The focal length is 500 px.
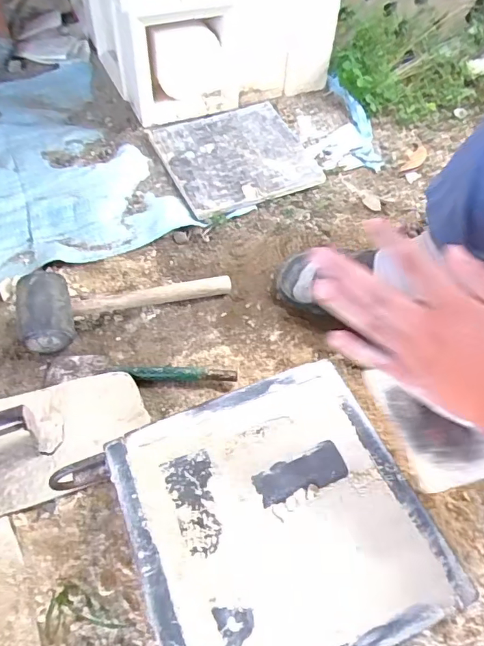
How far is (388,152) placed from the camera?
96.9 cm

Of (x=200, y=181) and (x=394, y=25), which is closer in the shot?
(x=200, y=181)

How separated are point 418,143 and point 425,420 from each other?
0.778 meters

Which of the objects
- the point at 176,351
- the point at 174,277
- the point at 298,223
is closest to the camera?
the point at 176,351

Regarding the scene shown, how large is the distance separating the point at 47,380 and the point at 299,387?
1.088ft

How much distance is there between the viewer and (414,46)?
109.7 centimetres

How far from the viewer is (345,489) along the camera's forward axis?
435 millimetres

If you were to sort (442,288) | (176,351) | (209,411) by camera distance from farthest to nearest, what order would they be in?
(176,351), (209,411), (442,288)

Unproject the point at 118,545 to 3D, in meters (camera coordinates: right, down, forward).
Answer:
(-0.127, 0.227, 0.507)

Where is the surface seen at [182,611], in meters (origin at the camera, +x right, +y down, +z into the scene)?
(-0.045, 0.219, 0.377)

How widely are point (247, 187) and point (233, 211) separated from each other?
0.170 feet

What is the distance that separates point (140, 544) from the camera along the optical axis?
1.334 ft

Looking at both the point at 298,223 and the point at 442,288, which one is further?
the point at 298,223

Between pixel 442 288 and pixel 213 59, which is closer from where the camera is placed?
pixel 442 288

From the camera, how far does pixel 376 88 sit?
1.017 meters

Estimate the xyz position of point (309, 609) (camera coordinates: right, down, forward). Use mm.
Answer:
(52, 221, 383)

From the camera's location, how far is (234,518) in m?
0.419

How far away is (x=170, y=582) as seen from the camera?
0.389 meters

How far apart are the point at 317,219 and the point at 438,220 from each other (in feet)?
0.902

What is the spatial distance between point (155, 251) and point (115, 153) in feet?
0.765

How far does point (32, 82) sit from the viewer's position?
3.338ft

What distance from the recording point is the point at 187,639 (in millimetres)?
367

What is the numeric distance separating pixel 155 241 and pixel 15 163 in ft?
1.022
